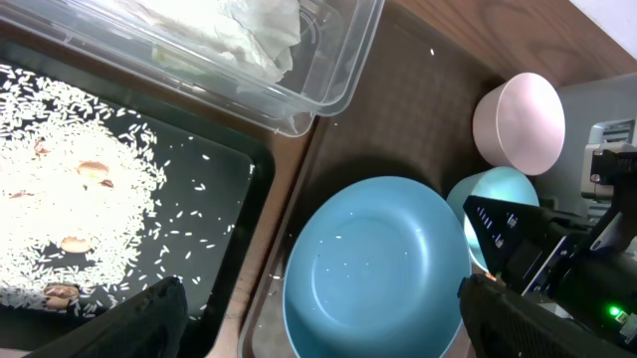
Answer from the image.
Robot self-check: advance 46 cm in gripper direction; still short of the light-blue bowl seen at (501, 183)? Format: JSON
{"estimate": false}
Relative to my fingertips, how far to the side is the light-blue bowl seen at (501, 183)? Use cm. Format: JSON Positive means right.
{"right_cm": 20.6}
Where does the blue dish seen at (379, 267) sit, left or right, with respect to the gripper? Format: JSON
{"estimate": "right"}
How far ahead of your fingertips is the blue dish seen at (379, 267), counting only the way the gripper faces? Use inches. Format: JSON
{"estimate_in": 7.7}
